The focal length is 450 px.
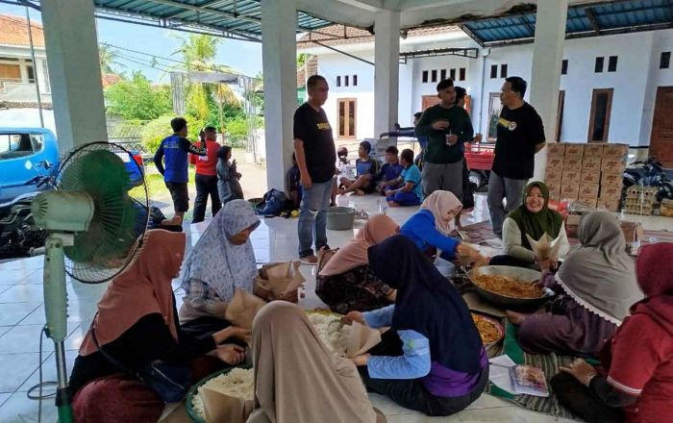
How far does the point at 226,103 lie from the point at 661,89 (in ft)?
46.9

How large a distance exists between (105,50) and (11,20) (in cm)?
440

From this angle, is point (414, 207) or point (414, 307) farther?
point (414, 207)

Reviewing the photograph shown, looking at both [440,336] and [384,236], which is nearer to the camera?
[440,336]

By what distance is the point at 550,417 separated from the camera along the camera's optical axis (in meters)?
1.93

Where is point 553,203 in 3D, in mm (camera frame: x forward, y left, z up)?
(4398, -2140, 81)

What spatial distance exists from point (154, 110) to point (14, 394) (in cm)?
1876

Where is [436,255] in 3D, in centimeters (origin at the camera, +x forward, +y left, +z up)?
(350, -79, -34)

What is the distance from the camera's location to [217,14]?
272 inches

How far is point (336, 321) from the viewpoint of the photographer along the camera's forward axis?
93.4 inches

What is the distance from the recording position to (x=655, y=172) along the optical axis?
6.55 m

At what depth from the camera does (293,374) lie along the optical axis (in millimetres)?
1224

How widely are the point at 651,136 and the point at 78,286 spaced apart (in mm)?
10959

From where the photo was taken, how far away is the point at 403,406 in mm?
1981

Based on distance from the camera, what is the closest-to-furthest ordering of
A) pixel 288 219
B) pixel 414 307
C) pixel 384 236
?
pixel 414 307 → pixel 384 236 → pixel 288 219

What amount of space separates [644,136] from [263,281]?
1016 cm

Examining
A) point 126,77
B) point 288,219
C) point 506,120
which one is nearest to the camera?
point 506,120

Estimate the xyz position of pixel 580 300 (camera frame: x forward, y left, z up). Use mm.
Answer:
(2207, -1207, -441)

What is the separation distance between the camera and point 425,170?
186 inches

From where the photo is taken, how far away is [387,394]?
1998 millimetres

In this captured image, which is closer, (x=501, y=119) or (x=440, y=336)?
(x=440, y=336)

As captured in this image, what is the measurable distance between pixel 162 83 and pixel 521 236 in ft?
64.5

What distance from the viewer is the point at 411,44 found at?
12.6 metres
